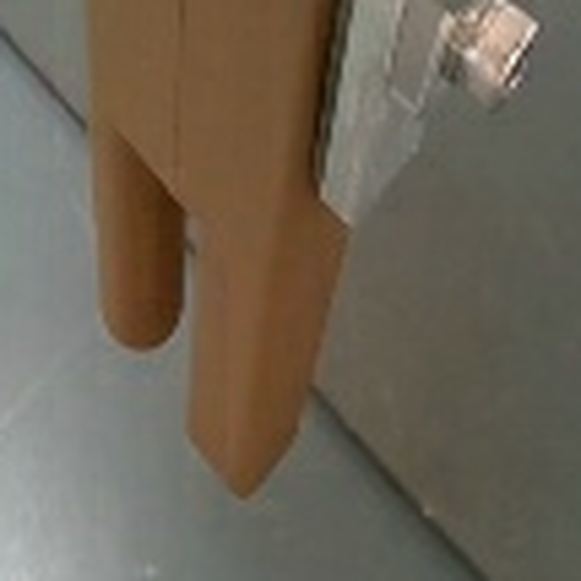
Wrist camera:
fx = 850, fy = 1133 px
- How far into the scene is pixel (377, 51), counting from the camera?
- Pixel (377, 51) sits about 11.4cm away.
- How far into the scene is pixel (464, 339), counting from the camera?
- Pixel (464, 339) sits about 34.0cm away.
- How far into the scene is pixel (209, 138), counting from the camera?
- Pixel (209, 138) sits about 15.3cm away.
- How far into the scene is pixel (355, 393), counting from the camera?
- Pixel (355, 393) sits about 36.0cm away.
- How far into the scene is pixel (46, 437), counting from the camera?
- Pixel (46, 437) sits about 34.9cm away.
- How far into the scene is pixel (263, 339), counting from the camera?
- Pixel (263, 339) sits about 17.9cm away.
